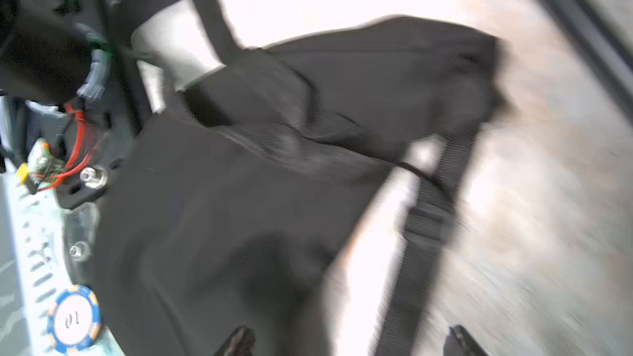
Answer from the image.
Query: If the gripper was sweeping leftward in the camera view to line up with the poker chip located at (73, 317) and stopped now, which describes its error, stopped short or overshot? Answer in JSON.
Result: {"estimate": "stopped short"}
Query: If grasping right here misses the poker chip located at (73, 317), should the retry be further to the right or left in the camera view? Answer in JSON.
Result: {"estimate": "left"}
